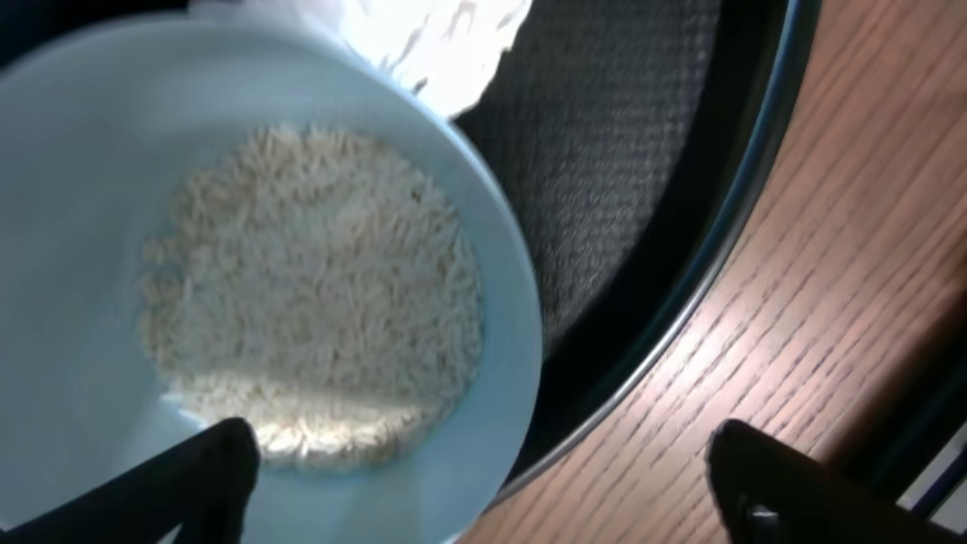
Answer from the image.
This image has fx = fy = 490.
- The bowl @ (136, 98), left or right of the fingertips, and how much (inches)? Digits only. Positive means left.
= 2.8
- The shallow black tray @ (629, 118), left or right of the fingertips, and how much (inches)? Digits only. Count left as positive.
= -1.6
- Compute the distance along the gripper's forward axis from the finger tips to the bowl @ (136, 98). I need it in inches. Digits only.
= 1.3
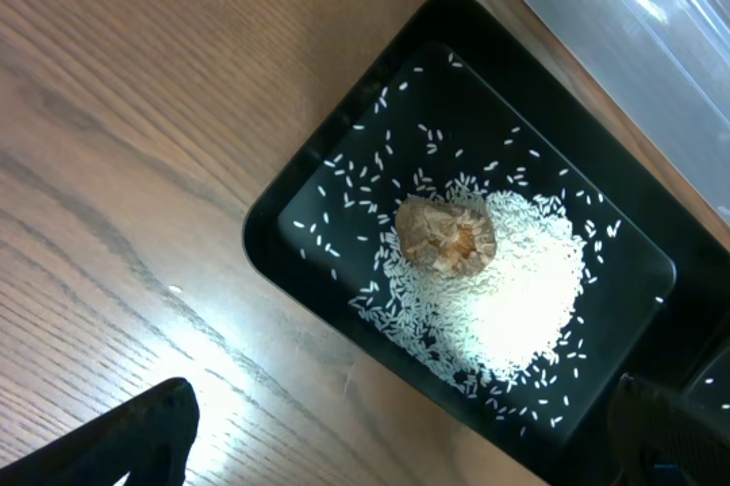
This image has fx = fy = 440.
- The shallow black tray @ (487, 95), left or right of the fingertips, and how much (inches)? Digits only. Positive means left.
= -2.1
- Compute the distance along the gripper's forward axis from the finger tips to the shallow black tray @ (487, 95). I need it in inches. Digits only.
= 8.8
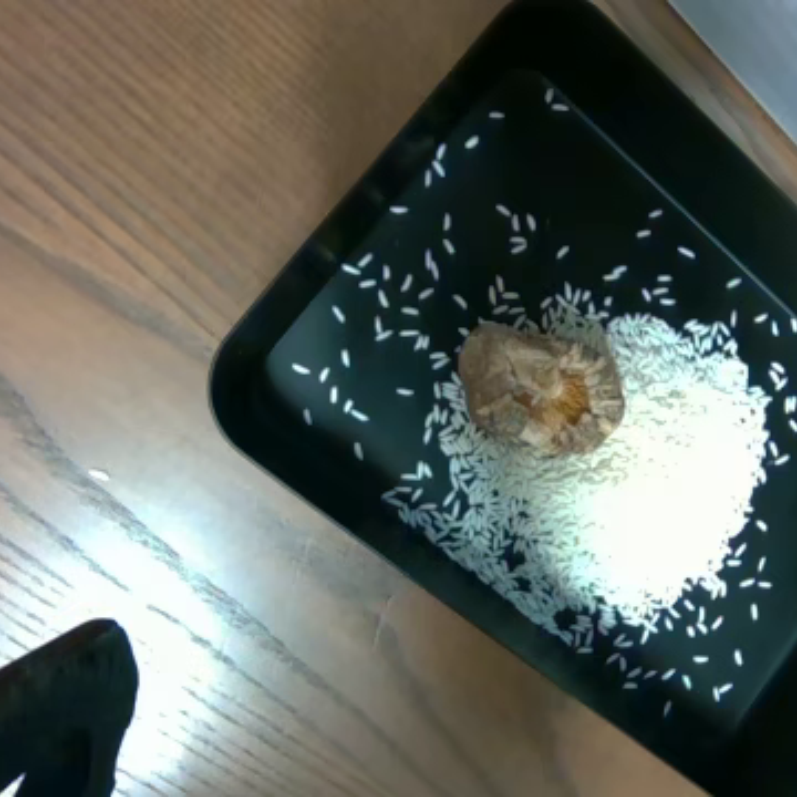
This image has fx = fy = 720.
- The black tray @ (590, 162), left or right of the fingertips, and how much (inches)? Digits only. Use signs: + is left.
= -1.8
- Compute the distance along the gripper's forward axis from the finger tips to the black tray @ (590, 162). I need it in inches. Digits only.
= 8.8
